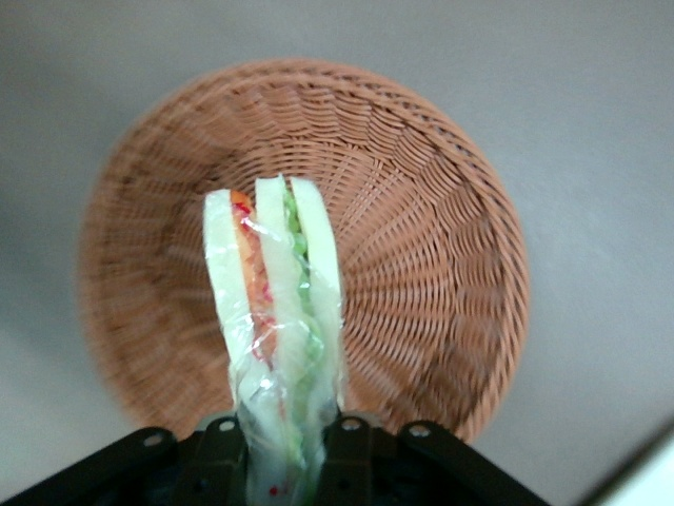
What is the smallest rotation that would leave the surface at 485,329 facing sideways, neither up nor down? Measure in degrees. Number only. 28
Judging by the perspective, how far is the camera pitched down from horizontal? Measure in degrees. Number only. 77
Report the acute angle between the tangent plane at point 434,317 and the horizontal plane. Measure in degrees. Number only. 8
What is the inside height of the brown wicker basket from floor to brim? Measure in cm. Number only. 4.4
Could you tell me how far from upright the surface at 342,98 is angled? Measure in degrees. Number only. 32
